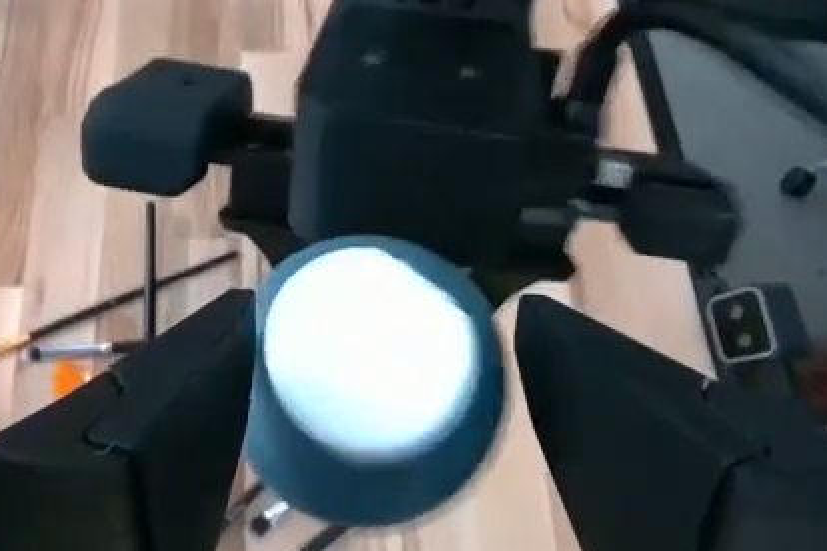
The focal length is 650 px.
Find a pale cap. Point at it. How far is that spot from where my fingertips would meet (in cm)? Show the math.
Where the fingertips would meet: at (391, 334), depth ≈ 11.0 cm
Pale cap: at (368, 354), depth ≈ 8.2 cm
Ahead = object depth - fingertip depth = 8.2 - 11.0 = -2.8 cm
Right of the fingertips ≈ -0.5 cm
Down from the fingertips ≈ -0.2 cm
Distance = √(ahead² + right² + down²) = √((-2.8)² + (-0.5)² + (-0.2)²) = 2.9 cm
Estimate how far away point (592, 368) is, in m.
0.081
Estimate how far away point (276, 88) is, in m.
0.466
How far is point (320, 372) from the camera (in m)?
0.082
